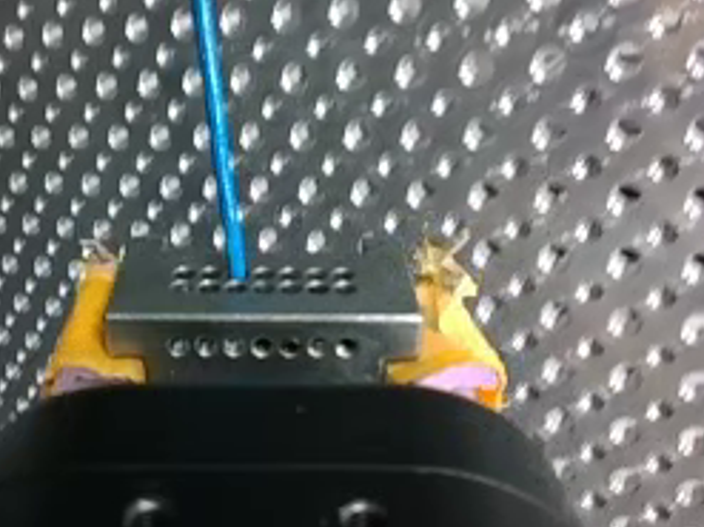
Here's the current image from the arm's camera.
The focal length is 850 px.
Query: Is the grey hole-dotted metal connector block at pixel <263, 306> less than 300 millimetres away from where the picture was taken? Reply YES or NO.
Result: YES
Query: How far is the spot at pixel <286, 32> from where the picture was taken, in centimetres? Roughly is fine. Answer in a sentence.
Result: Relative to the camera, the spot at pixel <286, 32> sits at a depth of 28 centimetres.
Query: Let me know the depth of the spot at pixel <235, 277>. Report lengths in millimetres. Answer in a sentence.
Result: The distance from the camera to the spot at pixel <235, 277> is 122 millimetres.
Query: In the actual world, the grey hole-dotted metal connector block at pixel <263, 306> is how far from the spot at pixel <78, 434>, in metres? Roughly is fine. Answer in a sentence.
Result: A string stretched from the grey hole-dotted metal connector block at pixel <263, 306> to the spot at pixel <78, 434> would measure 0.04 metres.
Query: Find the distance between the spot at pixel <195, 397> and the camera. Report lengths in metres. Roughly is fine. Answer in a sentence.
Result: In this image, the depth of the spot at pixel <195, 397> is roughly 0.09 metres.
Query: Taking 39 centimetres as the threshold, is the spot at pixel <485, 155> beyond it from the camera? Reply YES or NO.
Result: NO
